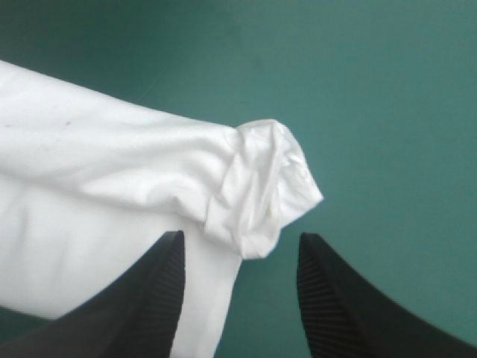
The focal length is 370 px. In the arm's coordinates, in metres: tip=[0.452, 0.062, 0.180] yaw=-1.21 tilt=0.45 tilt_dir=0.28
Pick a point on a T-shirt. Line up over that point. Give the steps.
T-shirt: at (261, 193)
Going straight down, the gripper lands at: (234, 237)
Offset right in the image ≈ 0.014 m
Offset up in the image ≈ 0.022 m
Image right, in the arm's axes = (cos(yaw), sin(yaw)) = (cos(-1.21), sin(-1.21)) = (0.353, -0.936)
Image up, in the arm's axes = (-sin(yaw), cos(yaw)) = (0.936, 0.353)
Move = offset right × image right + offset up × image up = 0.014 × (0.353, -0.936) + 0.022 × (0.936, 0.353) = (0.026, -0.005) m
Target = tip + move = (0.452, 0.062) + (0.026, -0.005) = (0.478, 0.057) m
Length of the move = √(0.026² + (-0.005)²) = 0.026 m
Already lined up (within 0.02 m)? 0.026 ≥ 0.02, so no
